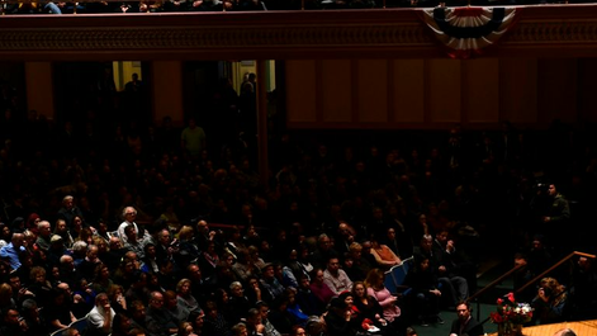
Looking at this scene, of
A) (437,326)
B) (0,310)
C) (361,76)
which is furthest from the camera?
(361,76)

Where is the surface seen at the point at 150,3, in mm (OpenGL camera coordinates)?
(-2190, 2434, -17346)

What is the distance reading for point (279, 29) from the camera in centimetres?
1682

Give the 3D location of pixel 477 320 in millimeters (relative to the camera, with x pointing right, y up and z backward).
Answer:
(2097, -1786, -13859)

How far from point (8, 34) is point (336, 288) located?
24.3ft

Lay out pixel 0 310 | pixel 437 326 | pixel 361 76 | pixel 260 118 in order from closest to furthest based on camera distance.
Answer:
pixel 0 310 < pixel 437 326 < pixel 260 118 < pixel 361 76

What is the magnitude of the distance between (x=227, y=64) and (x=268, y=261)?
31.0 ft

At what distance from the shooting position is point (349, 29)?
16.6 metres

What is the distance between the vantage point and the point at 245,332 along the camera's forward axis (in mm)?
11281

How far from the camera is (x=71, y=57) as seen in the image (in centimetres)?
1798

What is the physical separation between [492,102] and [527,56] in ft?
16.0

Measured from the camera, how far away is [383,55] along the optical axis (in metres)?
16.6

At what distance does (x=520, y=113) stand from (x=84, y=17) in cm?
797

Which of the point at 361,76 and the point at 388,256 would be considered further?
the point at 361,76

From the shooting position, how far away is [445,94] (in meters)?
21.2

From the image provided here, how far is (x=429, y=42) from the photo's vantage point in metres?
16.5

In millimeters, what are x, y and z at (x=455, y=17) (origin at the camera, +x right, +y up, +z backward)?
(2118, 2034, -16026)

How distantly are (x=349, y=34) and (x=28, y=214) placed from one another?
17.3ft

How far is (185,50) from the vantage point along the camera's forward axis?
17.4 metres

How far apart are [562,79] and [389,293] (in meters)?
8.27

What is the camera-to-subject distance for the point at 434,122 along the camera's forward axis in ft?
69.7

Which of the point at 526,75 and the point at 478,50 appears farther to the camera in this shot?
the point at 526,75

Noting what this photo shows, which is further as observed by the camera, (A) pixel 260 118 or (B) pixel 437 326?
(A) pixel 260 118
